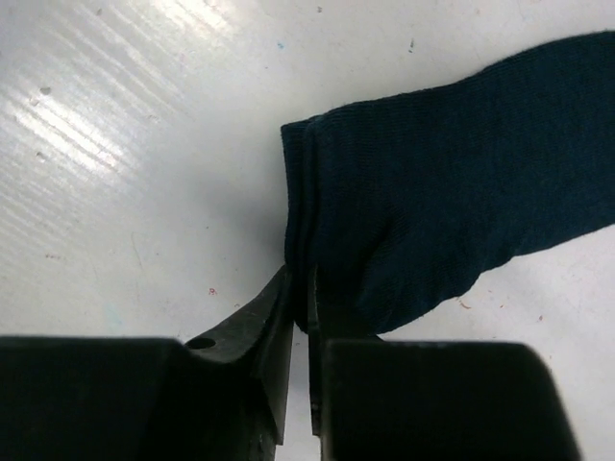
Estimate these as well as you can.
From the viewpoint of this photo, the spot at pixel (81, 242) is 128 millimetres away.
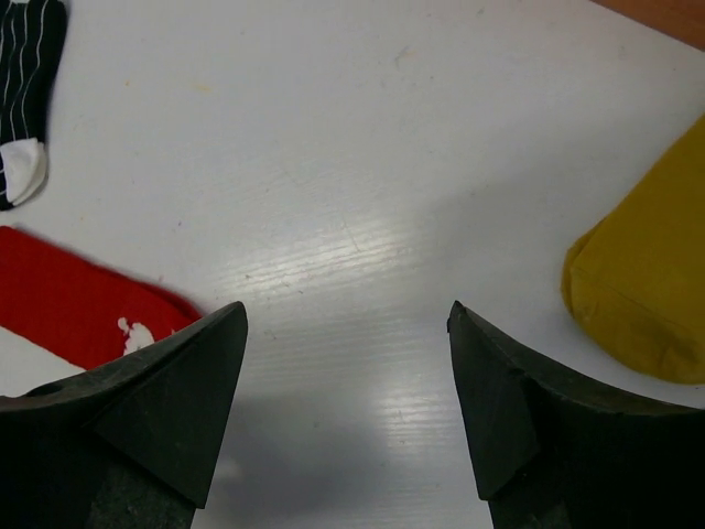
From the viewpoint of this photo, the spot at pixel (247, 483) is 276 millimetres away.
